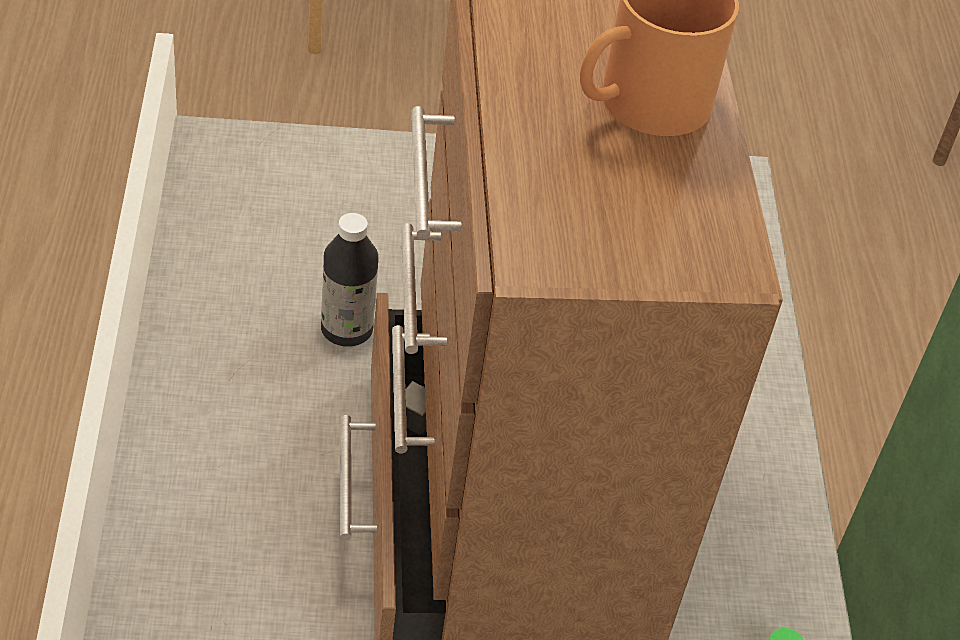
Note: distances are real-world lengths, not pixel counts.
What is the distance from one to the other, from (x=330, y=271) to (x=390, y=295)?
14.9cm

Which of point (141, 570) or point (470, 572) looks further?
point (141, 570)

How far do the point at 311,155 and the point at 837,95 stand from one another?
73.96 inches

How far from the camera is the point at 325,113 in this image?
11.396 ft

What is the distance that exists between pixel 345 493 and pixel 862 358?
1.723 metres

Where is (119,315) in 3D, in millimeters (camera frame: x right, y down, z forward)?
(-369, -5, 1735)

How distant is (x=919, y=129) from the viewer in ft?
11.889

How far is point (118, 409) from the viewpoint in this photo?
1764 mm

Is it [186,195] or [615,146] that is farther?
[186,195]

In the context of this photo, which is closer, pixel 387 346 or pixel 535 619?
pixel 535 619

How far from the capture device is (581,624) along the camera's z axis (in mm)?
1521

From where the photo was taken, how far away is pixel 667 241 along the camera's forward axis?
124.7 centimetres

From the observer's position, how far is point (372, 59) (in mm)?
3603

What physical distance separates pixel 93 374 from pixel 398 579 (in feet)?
1.241

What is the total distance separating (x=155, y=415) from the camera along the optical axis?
180.3 cm

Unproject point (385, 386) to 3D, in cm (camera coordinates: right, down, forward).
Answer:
(-9.4, 6.6, 168.4)

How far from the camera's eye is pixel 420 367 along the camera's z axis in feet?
6.058
